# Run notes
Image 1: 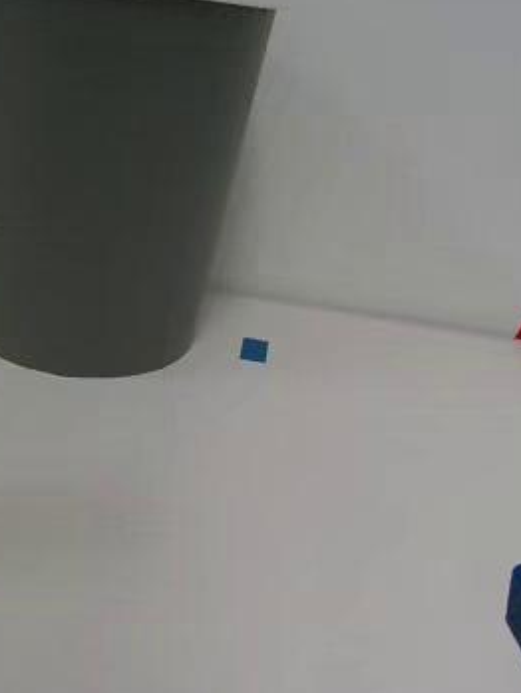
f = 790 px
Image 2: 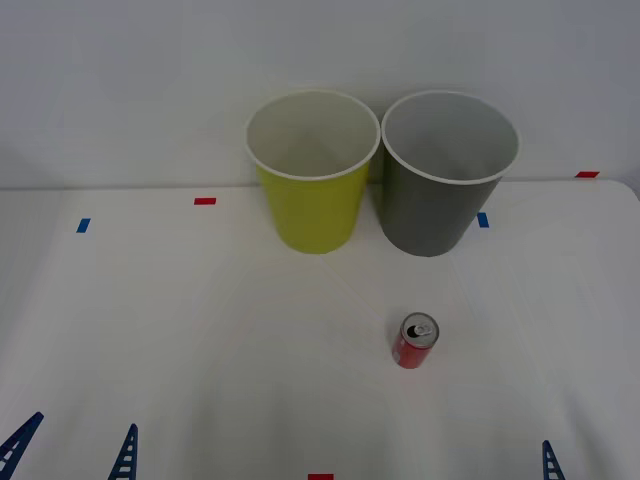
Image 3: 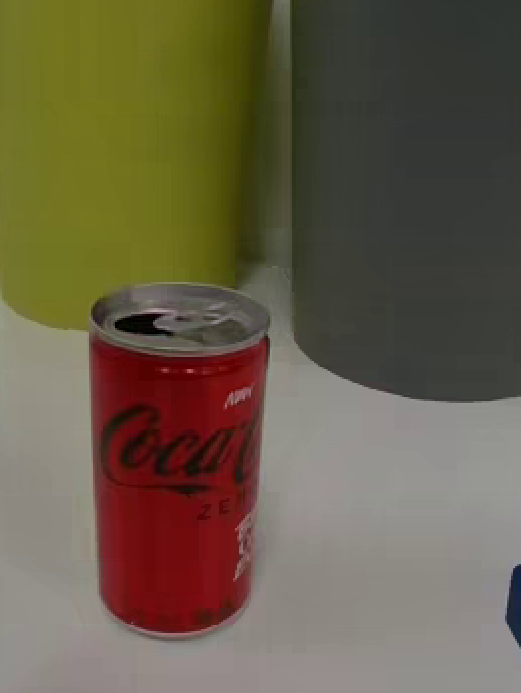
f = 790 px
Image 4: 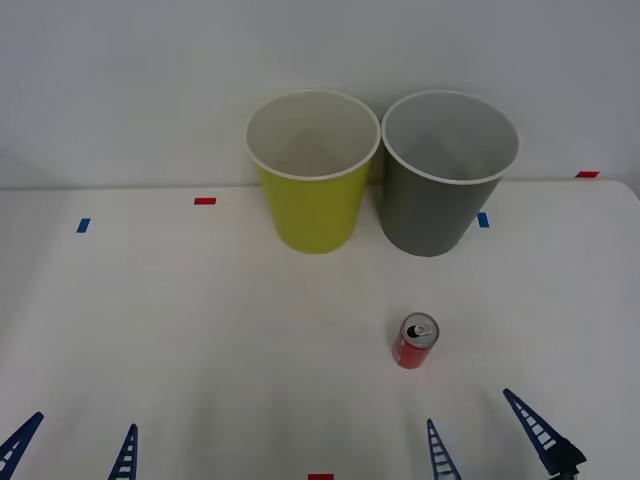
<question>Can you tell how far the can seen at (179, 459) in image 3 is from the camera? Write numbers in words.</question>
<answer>Two hundred fifteen millimetres</answer>
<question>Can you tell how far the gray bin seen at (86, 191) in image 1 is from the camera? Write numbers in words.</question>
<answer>Four hundred thirty millimetres</answer>
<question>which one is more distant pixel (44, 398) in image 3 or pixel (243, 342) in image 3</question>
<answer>Pixel (44, 398) in image 3</answer>
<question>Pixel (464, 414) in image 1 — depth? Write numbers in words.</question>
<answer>Five hundred thirty-eight millimetres</answer>
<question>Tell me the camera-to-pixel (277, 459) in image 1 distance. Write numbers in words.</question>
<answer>Four hundred forty-two millimetres</answer>
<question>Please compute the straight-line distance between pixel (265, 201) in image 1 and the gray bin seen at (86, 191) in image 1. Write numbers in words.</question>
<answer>Two hundred thirty-two millimetres</answer>
